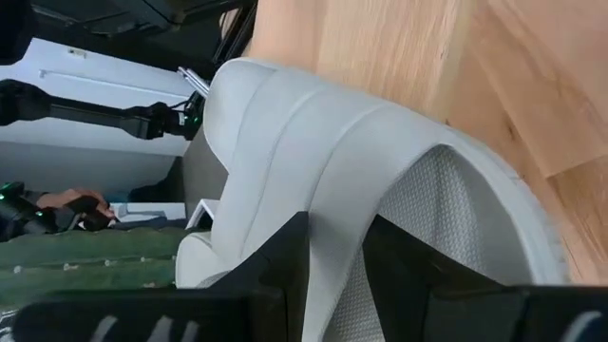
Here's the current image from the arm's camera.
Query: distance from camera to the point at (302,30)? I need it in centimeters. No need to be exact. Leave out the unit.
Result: 22
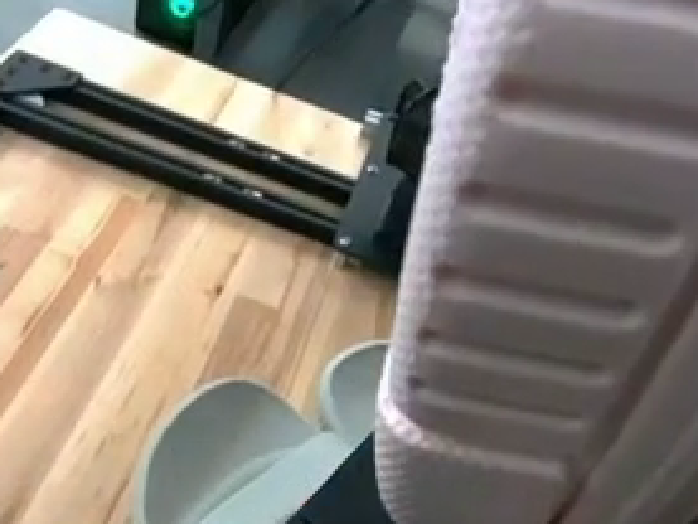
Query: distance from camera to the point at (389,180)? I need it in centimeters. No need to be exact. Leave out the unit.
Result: 73
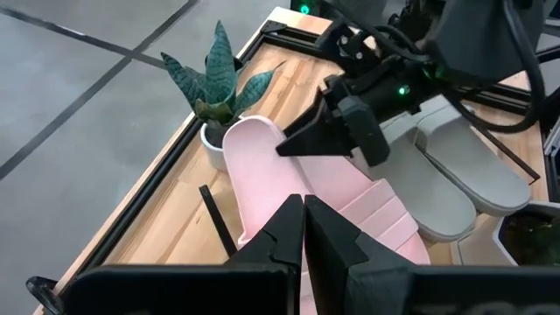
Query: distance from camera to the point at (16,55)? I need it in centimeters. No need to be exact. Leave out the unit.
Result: 205
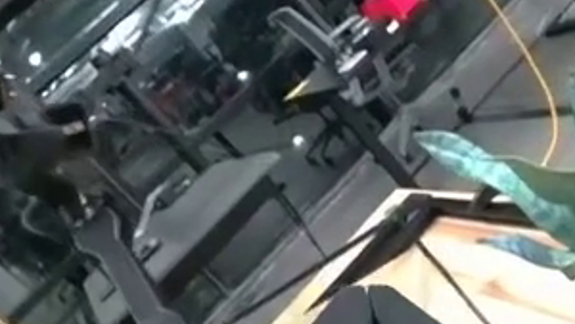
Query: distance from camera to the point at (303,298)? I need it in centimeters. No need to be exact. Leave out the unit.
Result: 96
